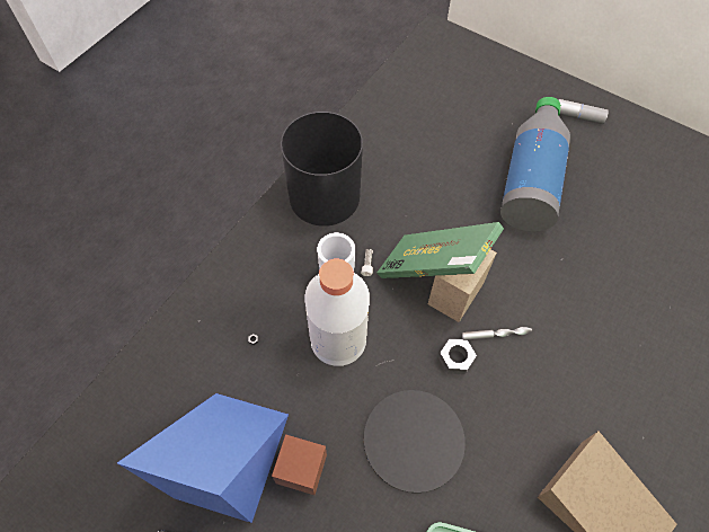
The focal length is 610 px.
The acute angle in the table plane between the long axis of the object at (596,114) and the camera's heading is 74 deg.
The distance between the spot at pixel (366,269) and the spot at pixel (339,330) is 139 mm.
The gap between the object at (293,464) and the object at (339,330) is 91 mm.
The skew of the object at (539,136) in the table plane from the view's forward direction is 15 deg.
